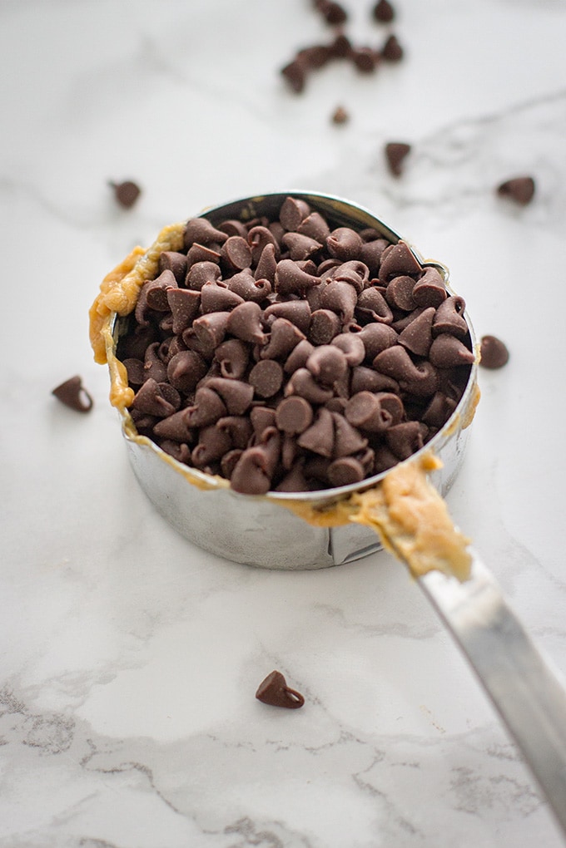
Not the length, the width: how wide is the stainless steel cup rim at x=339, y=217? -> I'd put it at 3.1 inches.
